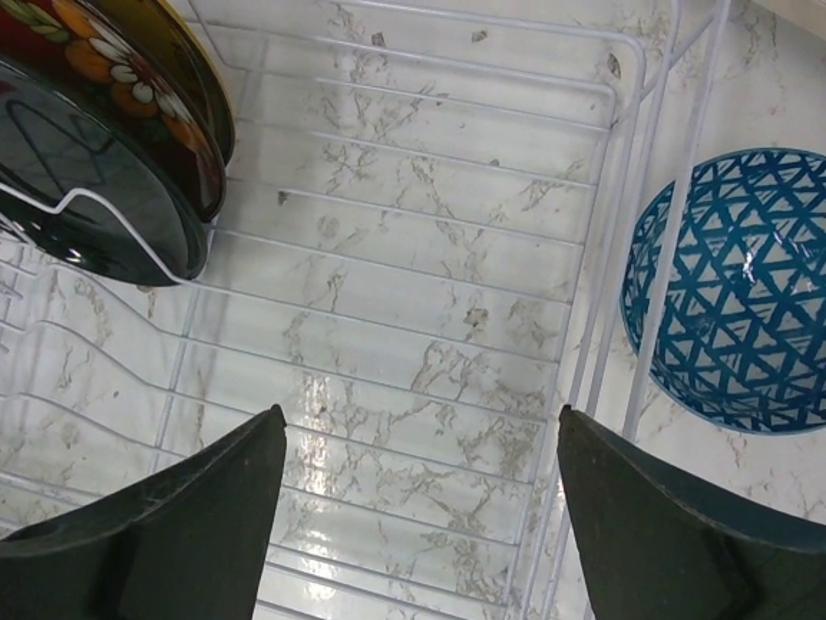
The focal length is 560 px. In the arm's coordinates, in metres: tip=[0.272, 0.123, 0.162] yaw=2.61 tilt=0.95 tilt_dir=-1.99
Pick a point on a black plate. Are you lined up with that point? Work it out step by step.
Black plate: at (39, 142)
Spot straight below the gripper: (466, 407)
Error right in the image ≈ -0.160 m
Error up in the image ≈ 0.109 m
Image right, in the arm's axes = (cos(yaw), sin(yaw)) = (cos(2.61), sin(2.61)) = (-0.862, 0.507)
Image up, in the arm's axes = (-sin(yaw), cos(yaw)) = (-0.507, -0.862)
Move = error right × image right + error up × image up = -0.160 × (-0.862, 0.507) + 0.109 × (-0.507, -0.862) = (0.083, -0.175) m
Goal = tip + move = (0.272, 0.123) + (0.083, -0.175) = (0.355, -0.052) m
Distance to move = √(0.083² + (-0.175)²) = 0.194 m
Lined up (within 0.02 m)? 0.194 ≥ 0.02, so no
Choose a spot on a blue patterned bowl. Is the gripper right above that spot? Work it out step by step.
Blue patterned bowl: at (772, 345)
Spot straight below the gripper: (466, 407)
Error right in the image ≈ 0.147 m
Error up in the image ≈ 0.028 m
Image right, in the arm's axes = (cos(yaw), sin(yaw)) = (cos(2.61), sin(2.61)) = (-0.862, 0.507)
Image up, in the arm's axes = (-sin(yaw), cos(yaw)) = (-0.507, -0.862)
Move = error right × image right + error up × image up = 0.147 × (-0.862, 0.507) + 0.028 × (-0.507, -0.862) = (-0.141, 0.050) m
Goal = tip + move = (0.272, 0.123) + (-0.141, 0.050) = (0.131, 0.173) m
Distance to move = √((-0.141)² + 0.050²) = 0.150 m
Lined up (within 0.02 m)? 0.150 ≥ 0.02, so no
